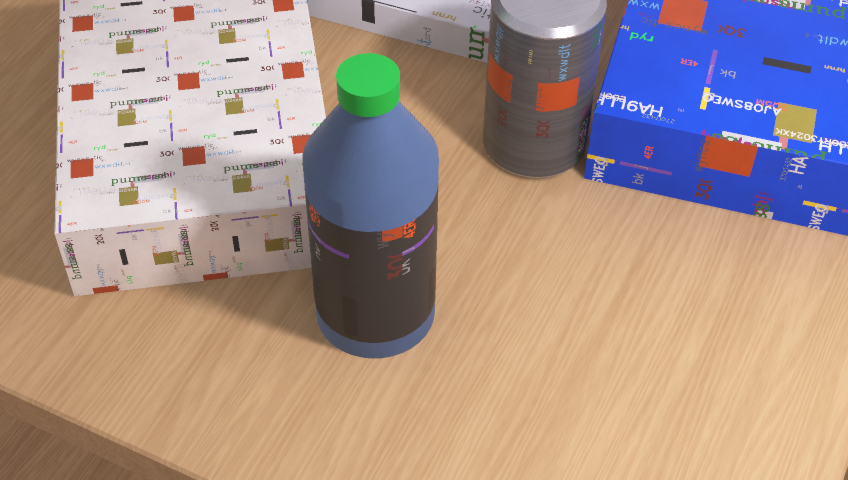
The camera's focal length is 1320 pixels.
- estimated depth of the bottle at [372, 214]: 64.5 cm.
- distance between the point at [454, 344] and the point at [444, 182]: 12.4 cm.
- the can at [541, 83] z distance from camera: 76.1 cm.
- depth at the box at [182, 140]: 76.6 cm.
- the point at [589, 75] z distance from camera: 77.2 cm.
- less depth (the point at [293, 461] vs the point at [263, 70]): The point at [293, 461].
